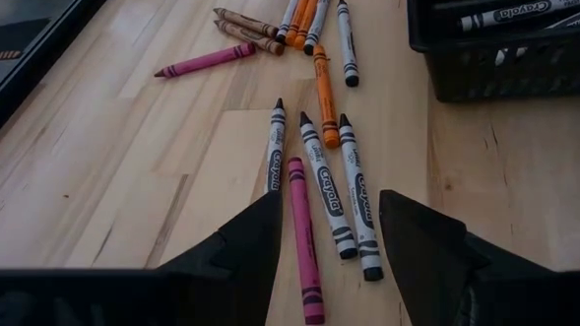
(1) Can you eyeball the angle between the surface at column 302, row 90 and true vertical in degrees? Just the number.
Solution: 90
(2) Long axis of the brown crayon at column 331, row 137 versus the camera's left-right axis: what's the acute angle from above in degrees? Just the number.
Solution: 88
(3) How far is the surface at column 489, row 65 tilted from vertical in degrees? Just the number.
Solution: 11
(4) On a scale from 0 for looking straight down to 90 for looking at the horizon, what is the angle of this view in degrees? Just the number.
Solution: 37
